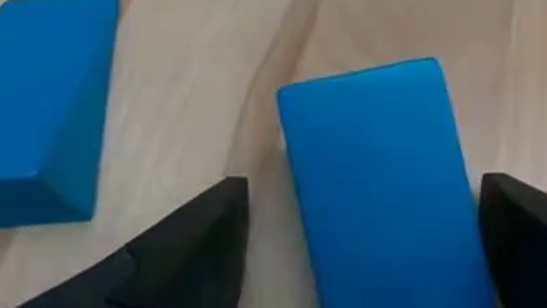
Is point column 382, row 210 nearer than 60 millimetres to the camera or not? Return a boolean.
False
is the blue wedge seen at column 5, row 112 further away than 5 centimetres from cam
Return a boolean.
True
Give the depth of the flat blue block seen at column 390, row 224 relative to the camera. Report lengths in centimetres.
9.3 centimetres
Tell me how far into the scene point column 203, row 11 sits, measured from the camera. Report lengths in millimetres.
136 millimetres
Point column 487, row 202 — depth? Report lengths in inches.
3.9 inches
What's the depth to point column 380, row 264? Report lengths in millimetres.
92 millimetres
